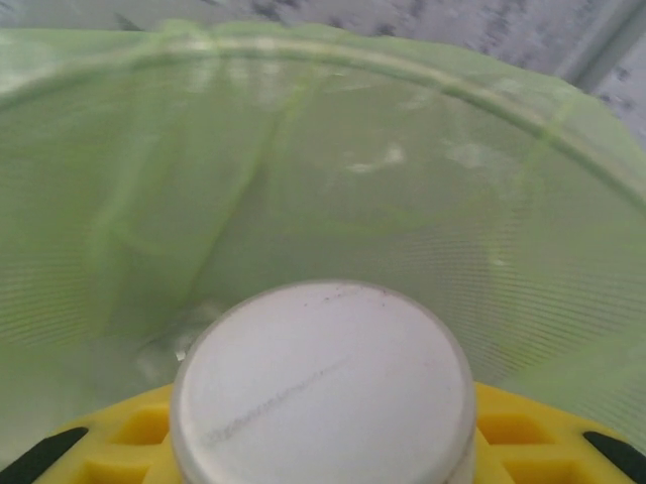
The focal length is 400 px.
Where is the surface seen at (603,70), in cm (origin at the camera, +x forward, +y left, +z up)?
(38.9, -27.4, 17.2)

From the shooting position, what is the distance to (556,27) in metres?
0.314

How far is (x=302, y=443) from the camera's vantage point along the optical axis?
2.04 inches

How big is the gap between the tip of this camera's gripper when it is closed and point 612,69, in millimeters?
456

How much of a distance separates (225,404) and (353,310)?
0.025 meters

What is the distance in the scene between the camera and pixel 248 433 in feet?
0.175

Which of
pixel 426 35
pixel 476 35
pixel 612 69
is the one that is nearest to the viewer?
pixel 426 35

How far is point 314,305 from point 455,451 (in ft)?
0.101

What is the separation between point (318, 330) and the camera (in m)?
0.065

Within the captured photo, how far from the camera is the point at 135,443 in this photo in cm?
7.0

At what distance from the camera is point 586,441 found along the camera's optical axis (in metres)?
0.062

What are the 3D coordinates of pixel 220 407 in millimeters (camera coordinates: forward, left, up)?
(56, 15, -24)

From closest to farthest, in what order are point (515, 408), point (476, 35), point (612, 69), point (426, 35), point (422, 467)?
point (422, 467) → point (515, 408) → point (426, 35) → point (476, 35) → point (612, 69)

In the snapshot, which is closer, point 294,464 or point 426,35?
point 294,464

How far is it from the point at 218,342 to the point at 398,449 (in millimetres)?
32

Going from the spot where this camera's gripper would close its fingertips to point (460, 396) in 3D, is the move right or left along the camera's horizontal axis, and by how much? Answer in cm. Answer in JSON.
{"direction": "right", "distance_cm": 1.8}

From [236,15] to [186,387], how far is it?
0.143m

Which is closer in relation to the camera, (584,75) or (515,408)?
(515,408)

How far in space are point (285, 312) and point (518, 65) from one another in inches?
13.71

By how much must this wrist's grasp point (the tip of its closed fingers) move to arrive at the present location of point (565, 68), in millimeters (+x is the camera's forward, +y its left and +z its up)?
(297, -235, 209)

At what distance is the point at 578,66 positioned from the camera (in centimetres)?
38.8

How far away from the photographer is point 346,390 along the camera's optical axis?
0.057m

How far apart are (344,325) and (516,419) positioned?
0.036 m

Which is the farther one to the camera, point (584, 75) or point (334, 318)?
point (584, 75)

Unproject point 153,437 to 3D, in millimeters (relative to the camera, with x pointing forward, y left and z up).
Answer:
(74, 33, -37)

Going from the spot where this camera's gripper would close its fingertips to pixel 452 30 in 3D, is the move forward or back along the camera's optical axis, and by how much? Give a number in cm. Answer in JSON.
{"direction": "forward", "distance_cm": 14.6}

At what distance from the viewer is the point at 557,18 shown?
0.302 metres
